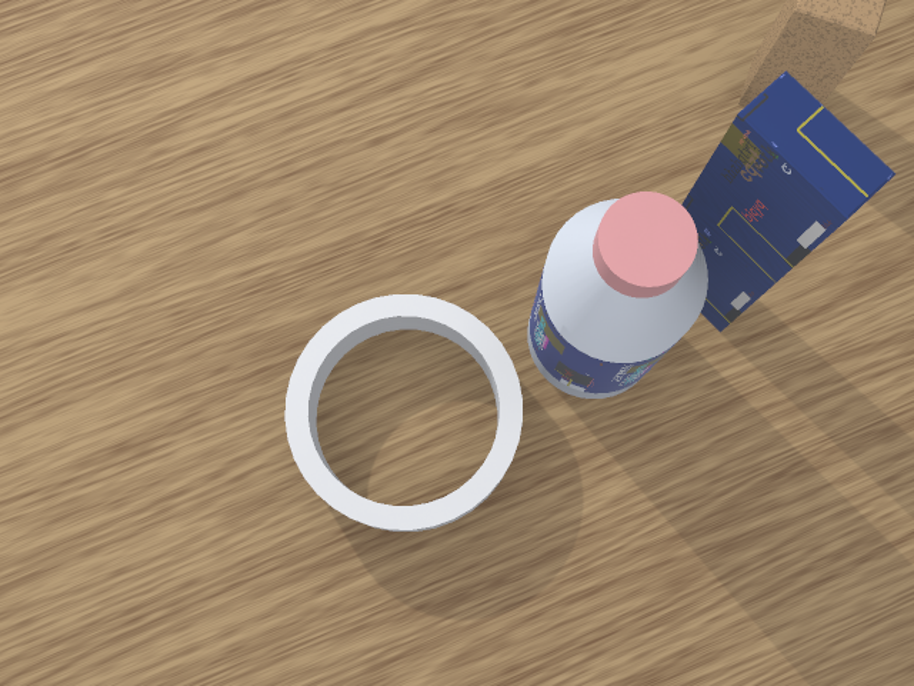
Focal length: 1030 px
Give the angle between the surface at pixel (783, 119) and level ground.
0 degrees
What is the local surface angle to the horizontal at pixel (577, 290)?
61 degrees
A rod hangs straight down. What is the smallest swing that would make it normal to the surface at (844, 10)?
0 degrees
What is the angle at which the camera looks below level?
78 degrees
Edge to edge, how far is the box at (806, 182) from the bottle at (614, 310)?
0.013 m
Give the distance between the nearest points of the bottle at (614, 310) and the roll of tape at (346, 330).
0.011 m
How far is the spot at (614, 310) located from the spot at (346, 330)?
0.128 m
